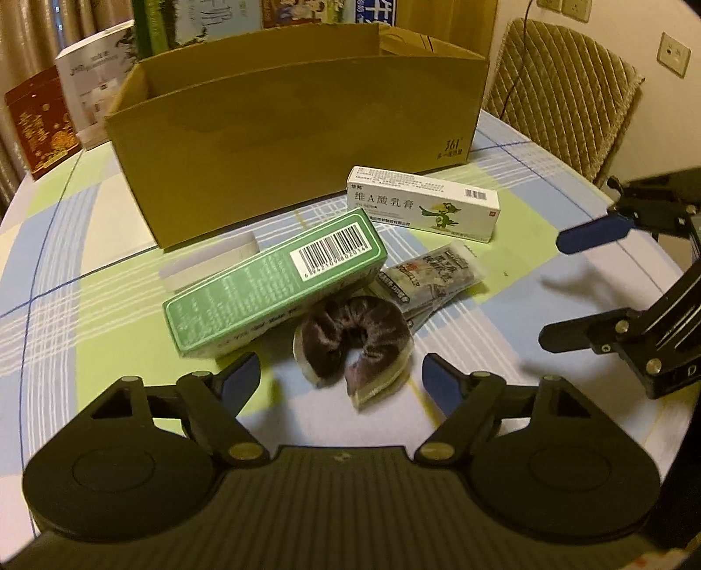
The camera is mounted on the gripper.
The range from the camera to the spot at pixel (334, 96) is 21 cm.
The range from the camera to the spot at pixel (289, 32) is 32 cm.
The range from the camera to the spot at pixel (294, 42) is 33 cm.
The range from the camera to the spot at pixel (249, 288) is 15 cm.
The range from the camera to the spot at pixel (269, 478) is 5 cm.
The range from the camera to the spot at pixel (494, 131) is 41 cm.
